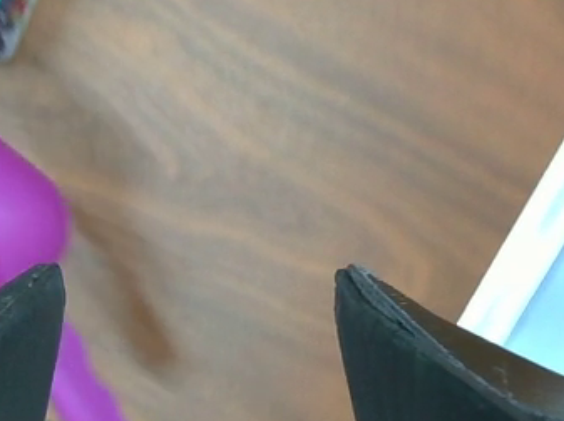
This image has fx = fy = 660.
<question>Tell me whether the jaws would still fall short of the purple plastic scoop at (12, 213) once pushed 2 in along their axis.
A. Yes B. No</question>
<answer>A. Yes</answer>
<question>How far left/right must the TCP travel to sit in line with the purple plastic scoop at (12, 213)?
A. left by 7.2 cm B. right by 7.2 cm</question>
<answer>A. left by 7.2 cm</answer>
